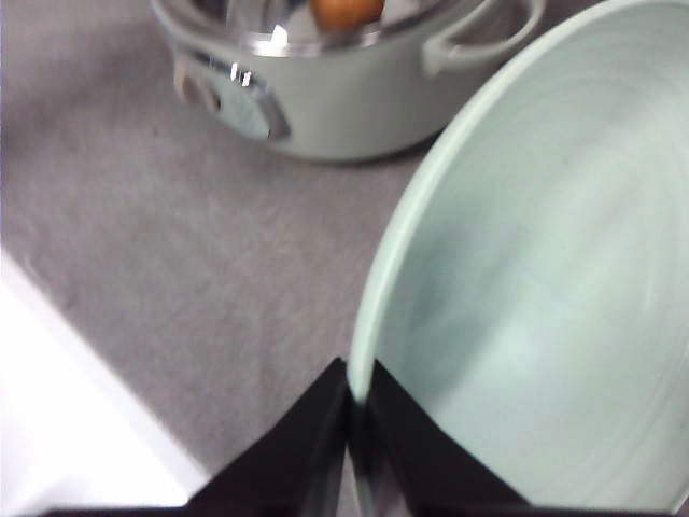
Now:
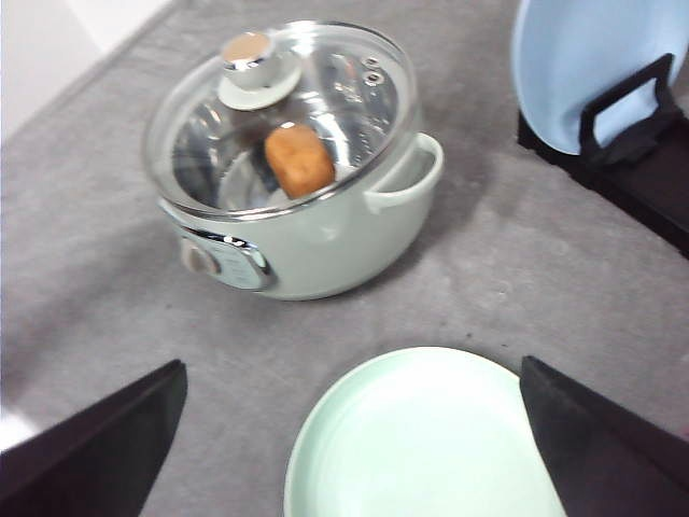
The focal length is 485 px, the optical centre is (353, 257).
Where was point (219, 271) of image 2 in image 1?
[217, 107]
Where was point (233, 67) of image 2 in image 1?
out of view
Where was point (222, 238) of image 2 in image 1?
[226, 69]
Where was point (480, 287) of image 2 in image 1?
hidden
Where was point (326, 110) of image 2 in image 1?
out of view
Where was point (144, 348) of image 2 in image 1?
[125, 178]
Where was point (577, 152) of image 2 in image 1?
out of view
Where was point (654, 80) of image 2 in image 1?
out of view
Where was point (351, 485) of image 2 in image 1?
hidden
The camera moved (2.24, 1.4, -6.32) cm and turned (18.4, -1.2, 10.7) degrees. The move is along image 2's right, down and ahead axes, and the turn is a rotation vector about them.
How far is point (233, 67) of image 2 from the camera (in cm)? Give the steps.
In image 1: out of view, so can't triangulate
Depth by eye ≈ 36.9 cm
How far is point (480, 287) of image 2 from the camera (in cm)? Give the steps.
In image 1: hidden, so can't triangulate
Depth by eye ≈ 42.9 cm
